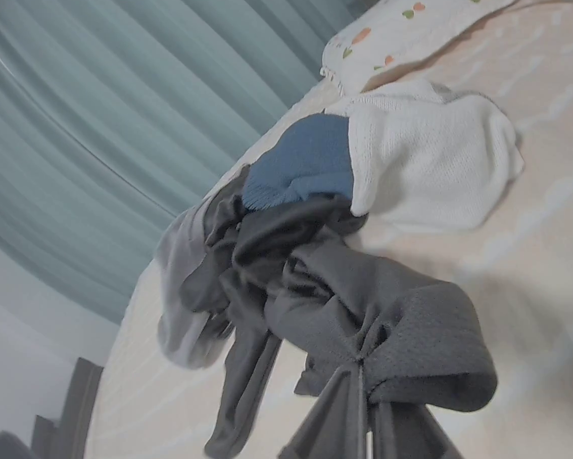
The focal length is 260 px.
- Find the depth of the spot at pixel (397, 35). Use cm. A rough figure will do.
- The spot at pixel (397, 35) lies at roughly 36cm from the camera.
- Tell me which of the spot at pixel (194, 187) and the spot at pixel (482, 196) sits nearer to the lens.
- Between the spot at pixel (482, 196) and the spot at pixel (194, 187), the nearer to the camera turns out to be the spot at pixel (482, 196).
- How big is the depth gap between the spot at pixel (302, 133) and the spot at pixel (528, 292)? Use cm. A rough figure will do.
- The distance from the camera to the spot at pixel (302, 133) exceeds that to the spot at pixel (528, 292) by 14cm.
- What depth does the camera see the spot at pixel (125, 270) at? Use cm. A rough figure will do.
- The scene depth at the spot at pixel (125, 270) is 198cm.
